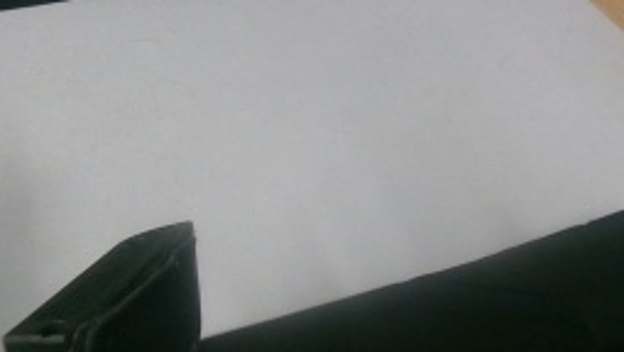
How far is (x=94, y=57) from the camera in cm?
31.1

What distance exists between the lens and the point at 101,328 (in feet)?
0.21

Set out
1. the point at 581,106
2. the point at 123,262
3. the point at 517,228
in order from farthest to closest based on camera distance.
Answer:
the point at 581,106, the point at 517,228, the point at 123,262

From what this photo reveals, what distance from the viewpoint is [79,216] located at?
0.24m

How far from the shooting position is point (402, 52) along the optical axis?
1.018 ft

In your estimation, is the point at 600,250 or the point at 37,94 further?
the point at 37,94

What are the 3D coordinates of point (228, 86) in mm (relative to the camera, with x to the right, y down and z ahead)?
(-43, -47, 293)

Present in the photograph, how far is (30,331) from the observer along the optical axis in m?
0.06

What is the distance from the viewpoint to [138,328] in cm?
7.3

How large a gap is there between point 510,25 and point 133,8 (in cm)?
23.0

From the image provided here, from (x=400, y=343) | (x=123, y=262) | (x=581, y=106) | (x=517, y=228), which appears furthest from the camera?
(x=581, y=106)

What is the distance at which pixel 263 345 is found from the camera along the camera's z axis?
0.19m

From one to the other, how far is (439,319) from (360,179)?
0.259 feet

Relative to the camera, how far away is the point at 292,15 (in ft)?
1.10

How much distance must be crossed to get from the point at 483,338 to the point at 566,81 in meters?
0.17

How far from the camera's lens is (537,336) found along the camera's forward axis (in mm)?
187

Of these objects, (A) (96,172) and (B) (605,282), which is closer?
(B) (605,282)

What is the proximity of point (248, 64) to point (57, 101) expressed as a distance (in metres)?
0.10

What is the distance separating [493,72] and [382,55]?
0.207ft

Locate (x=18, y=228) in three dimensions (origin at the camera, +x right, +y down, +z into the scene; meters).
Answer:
(-0.123, 0.023, 0.236)

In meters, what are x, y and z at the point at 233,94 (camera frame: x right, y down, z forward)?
(-0.040, -0.042, 0.289)

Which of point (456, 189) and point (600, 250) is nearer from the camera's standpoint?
point (600, 250)

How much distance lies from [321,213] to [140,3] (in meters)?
0.20
